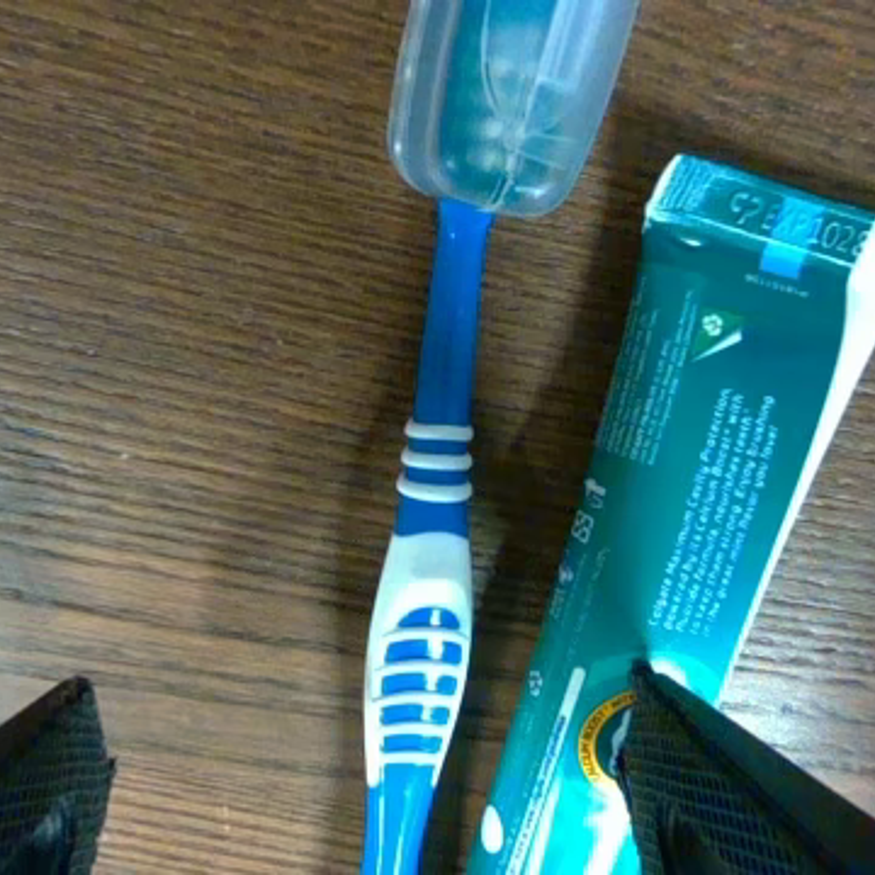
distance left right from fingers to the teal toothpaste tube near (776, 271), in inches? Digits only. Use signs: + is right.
1.8
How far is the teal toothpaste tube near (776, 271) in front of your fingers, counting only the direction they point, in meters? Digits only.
0.018
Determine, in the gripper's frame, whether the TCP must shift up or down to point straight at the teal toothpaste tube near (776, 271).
up
